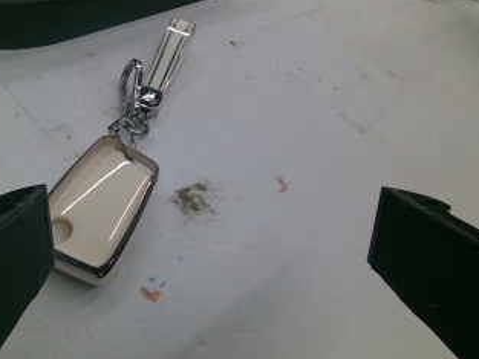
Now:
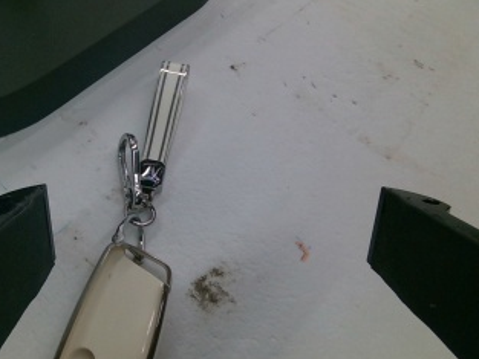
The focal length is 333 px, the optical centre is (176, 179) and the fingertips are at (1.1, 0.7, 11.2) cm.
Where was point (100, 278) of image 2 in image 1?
[88, 165]
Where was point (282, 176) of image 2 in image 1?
[268, 127]
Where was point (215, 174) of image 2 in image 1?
[207, 113]
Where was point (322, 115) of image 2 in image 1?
[307, 91]
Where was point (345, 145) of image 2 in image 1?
[325, 116]
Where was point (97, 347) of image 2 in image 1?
[76, 218]
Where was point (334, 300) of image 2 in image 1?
[307, 228]
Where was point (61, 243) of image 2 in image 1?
[54, 139]
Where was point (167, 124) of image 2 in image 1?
[169, 66]
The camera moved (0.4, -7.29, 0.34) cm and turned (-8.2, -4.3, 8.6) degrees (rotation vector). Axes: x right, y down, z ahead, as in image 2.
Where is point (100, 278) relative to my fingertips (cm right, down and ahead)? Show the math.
Match in image 1: (88, 165)
Lens distortion: small
With the camera's turn undone = (88, 165) rotated by (8.2, 4.3, -8.6) degrees = (109, 129)
Disparity in y = 129 - 278 = -149 px
Pixels from centre = 129 - 179 = -50 px
Depth = (focal length * move down - pixels from centre * move ahead) / disparity = (333 * (-7.29) - (-50) * 0.34) / (-149) = (-2427.57 - (-17)) / (-149) = -2410.57 / (-149) = 16.2 cm
Right of the camera = (x - centre x) * depth / focal length = (100 - 176) * 16.2 / 333 = -3.7 cm
Down from the camera = (y - centre y) * depth / focal length = (278 - 179) * 16.2 / 333 = 4.8 cm
Offset = (right, down, depth) - fingertips = (-3.7, 4.8, 16.2) - (1.1, 0.7, 11.2) = (-4.8, 4.1, 5.0) cm
Between the fingers? no
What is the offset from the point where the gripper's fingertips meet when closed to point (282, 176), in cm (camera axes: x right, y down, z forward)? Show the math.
Match in image 1: (268, 127)
Lens distortion: small
With the camera's turn undone = (268, 127) rotated by (8.2, 4.3, -8.6) degrees = (286, 59)
Disparity in y = 59 - 176 = -117 px
Pixels from centre = 59 - 179 = -120 px
Depth = (focal length * move down - pixels from centre * move ahead) / disparity = (333 * (-7.29) - (-120) * 0.34) / (-117) = (-2427.57 - (-40.8)) / (-117) = -2386.77 / (-117) = 20.4 cm
Right of the camera = (x - centre x) * depth / focal length = (282 - 176) * 20.4 / 333 = 6.5 cm
Down from the camera = (y - centre y) * depth / focal length = (176 - 179) * 20.4 / 333 = -0.2 cm
Offset = (right, down, depth) - fingertips = (6.5, -0.2, 20.4) - (1.1, 0.7, 11.2) = (5.4, -0.9, 9.2) cm
Between the fingers? no
